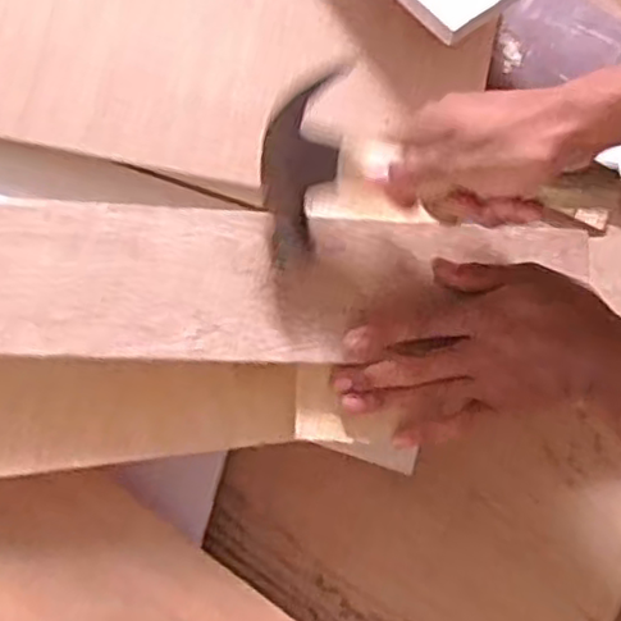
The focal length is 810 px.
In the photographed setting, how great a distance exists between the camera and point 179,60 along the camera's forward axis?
0.603 metres

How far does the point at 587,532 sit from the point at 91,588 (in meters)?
0.351

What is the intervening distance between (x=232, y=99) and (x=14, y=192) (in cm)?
17.8

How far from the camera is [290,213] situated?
505 millimetres

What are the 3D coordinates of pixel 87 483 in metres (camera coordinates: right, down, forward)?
(-0.148, 0.113, 0.575)

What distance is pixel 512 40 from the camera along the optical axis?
597 millimetres

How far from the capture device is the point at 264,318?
1.724 feet

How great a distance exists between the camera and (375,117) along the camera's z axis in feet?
1.924

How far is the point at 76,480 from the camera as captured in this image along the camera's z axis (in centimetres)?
57.3

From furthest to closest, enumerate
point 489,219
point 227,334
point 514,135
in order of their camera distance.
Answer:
point 227,334 → point 489,219 → point 514,135

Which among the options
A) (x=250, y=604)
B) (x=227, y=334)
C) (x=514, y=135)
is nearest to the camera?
(x=514, y=135)

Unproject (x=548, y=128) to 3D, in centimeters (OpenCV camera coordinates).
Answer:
(13.0, -9.9, 42.2)

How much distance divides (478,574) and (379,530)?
0.078m

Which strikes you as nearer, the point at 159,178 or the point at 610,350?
the point at 610,350

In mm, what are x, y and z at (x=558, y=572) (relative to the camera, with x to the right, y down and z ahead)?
(184, 190, 610)

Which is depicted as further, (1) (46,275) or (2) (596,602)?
(2) (596,602)

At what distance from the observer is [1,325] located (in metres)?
0.509

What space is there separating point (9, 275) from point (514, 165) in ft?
1.025

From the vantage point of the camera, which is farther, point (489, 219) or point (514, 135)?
point (489, 219)

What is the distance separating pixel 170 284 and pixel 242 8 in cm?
22.9

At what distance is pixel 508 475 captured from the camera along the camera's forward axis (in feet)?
2.044

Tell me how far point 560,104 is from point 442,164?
73mm

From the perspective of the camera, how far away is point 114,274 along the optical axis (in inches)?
20.47
